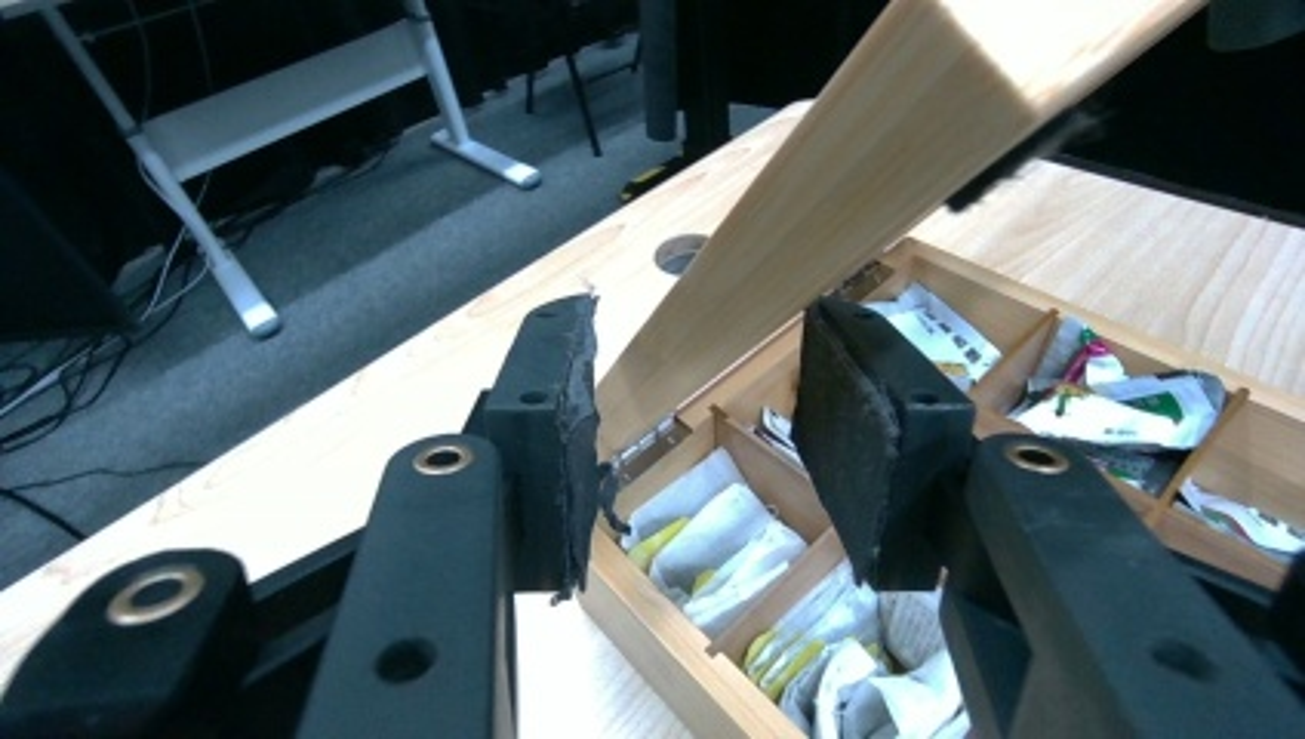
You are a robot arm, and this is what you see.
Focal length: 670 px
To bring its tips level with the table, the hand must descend one hundred ninety-eight millimetres.
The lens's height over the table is two hundred seventy-nine millimetres.
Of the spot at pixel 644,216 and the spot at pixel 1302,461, the spot at pixel 644,216 is lower.
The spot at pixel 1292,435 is sixty-six millimetres above the table.
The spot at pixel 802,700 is fifty-one millimetres above the table.
